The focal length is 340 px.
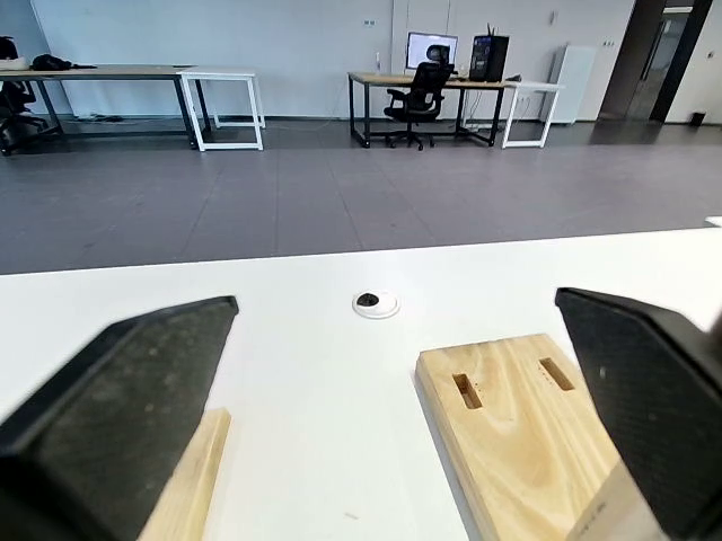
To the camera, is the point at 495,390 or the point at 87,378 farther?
the point at 495,390

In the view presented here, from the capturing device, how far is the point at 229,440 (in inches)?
11.08

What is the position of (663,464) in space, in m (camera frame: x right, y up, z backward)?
(0.052, -0.032, -0.060)

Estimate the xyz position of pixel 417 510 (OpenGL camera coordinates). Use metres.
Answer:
(0.032, -0.158, -0.244)

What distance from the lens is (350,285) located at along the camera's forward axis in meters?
0.477

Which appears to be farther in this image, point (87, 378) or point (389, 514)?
point (389, 514)

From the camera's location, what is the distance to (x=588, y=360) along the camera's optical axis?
85mm

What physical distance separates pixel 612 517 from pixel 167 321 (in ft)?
0.659

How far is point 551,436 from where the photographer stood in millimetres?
256

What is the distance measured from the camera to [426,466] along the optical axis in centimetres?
26.9

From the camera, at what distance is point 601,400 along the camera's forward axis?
8.0cm

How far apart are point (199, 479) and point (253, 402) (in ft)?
0.248

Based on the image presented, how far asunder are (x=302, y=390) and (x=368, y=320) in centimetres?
12.6

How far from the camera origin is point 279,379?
0.338 meters

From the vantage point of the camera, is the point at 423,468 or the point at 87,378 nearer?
the point at 87,378

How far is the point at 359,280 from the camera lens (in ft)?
1.605

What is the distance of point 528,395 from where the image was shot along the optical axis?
289 mm

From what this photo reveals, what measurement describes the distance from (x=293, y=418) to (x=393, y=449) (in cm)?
9.1

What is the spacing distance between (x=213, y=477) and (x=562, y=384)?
295 millimetres

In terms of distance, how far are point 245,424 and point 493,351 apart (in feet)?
0.776

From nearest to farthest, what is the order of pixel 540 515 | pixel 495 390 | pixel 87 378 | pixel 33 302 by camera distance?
pixel 87 378 < pixel 540 515 < pixel 495 390 < pixel 33 302

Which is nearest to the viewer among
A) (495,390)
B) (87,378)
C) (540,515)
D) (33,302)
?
(87,378)

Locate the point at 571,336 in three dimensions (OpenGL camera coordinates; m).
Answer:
(0.054, -0.013, -0.093)
